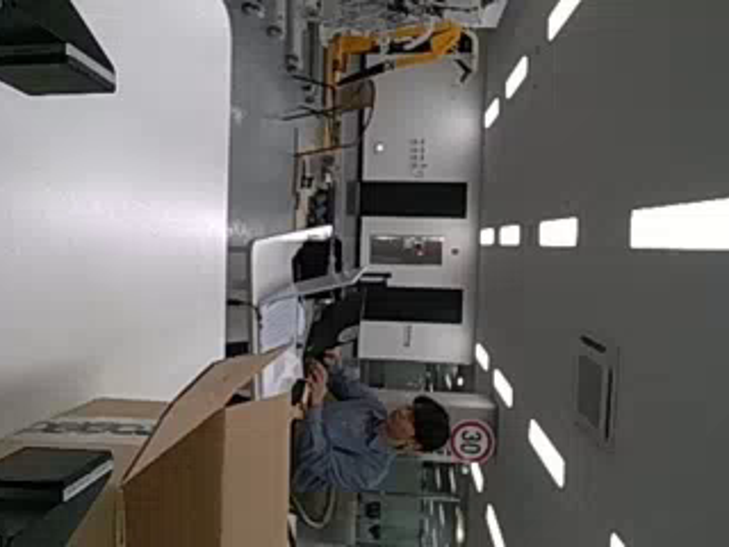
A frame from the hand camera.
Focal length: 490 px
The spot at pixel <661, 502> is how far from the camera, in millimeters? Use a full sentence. The range from the camera to the spot at pixel <661, 502> is 3129 mm.
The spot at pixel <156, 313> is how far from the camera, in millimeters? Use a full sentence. The range from the camera to the spot at pixel <156, 313> is 476 mm.
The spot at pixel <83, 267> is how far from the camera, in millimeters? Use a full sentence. The range from the camera to the spot at pixel <83, 267> is 361 mm.
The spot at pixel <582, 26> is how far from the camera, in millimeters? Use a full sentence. The range from the camera to the spot at pixel <582, 26> is 4629 mm.
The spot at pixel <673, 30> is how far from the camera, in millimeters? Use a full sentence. The range from the camera to the spot at pixel <673, 30> is 3153 mm.
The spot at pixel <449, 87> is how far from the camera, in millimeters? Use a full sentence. The range from the camera to the spot at pixel <449, 87> is 8106 mm.
